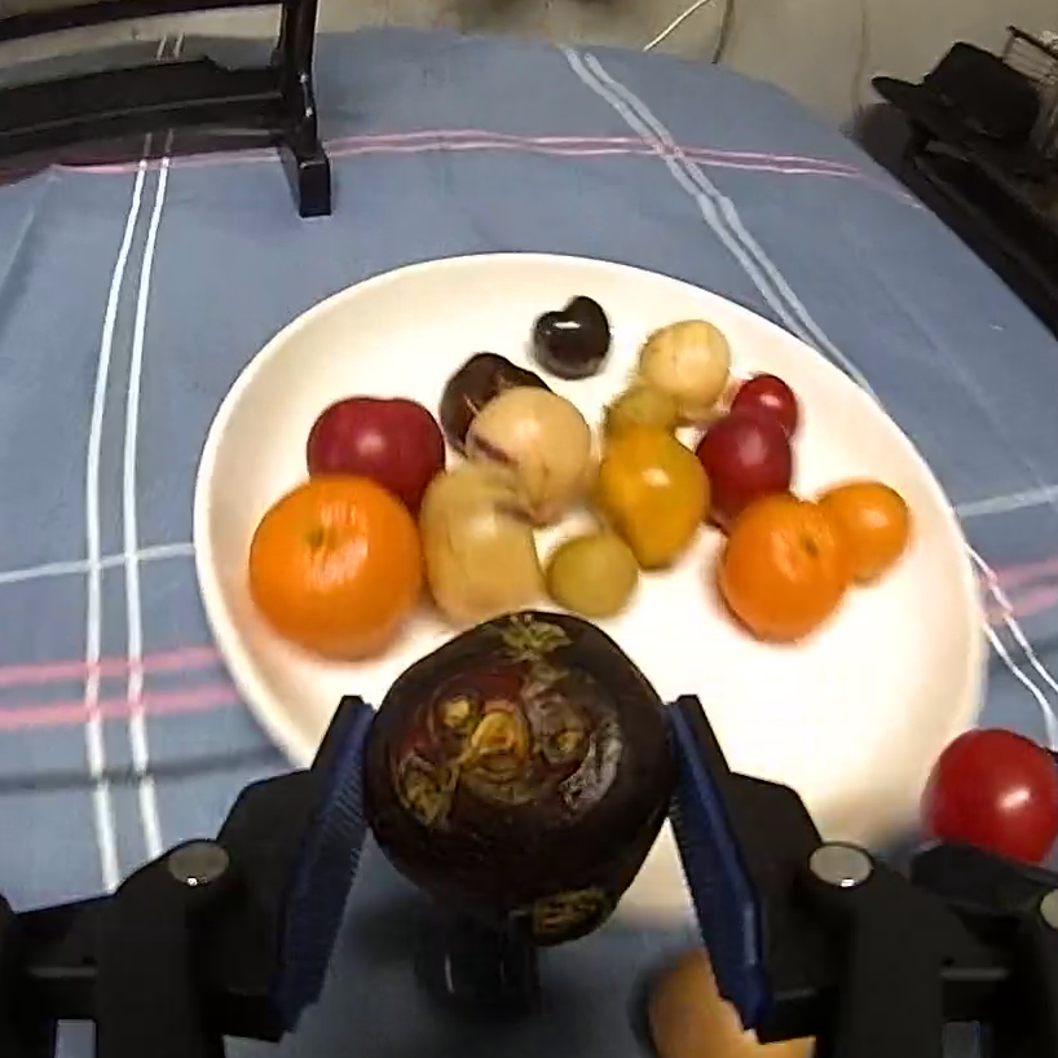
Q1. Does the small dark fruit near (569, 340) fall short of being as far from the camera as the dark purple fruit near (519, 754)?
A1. no

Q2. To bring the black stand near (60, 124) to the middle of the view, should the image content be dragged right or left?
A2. right

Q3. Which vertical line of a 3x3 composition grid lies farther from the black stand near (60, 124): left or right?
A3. right

